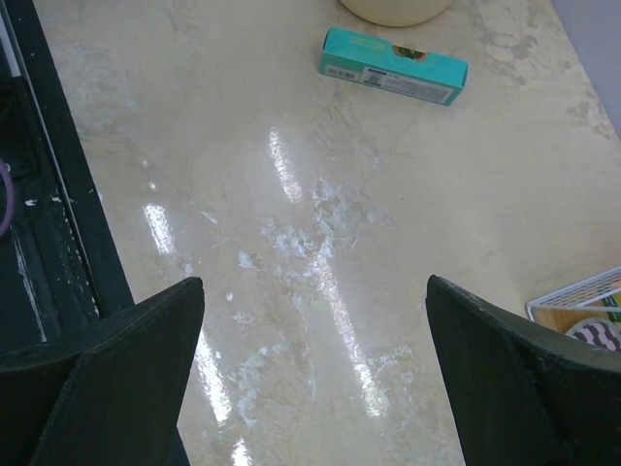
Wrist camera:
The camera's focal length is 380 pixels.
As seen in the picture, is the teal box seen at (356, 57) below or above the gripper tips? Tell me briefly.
The teal box seen at (356, 57) appears above the gripper tips in the picture.

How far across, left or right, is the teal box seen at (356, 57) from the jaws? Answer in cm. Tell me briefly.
Roughly 4.9 centimetres right.

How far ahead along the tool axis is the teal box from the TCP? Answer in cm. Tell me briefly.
39.8 centimetres in the pointing direction.

